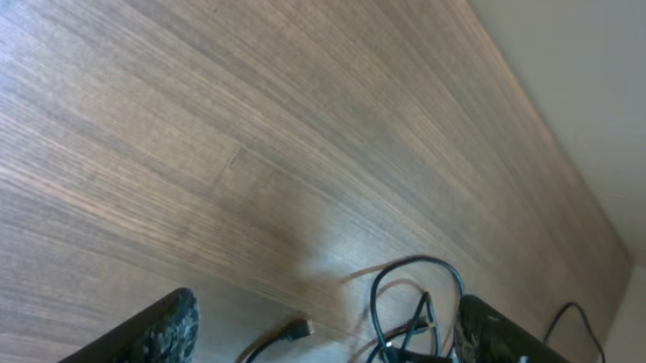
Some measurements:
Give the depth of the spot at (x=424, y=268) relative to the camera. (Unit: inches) Around 17.9 inches.
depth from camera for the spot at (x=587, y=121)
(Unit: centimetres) Around 50.5 centimetres.
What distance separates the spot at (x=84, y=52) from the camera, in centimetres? Around 24.6 centimetres.
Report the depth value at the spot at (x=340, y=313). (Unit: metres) Around 0.396 metres.
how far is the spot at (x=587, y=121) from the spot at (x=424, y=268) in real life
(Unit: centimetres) Around 30.8 centimetres.
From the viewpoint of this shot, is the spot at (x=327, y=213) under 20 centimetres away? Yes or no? No.
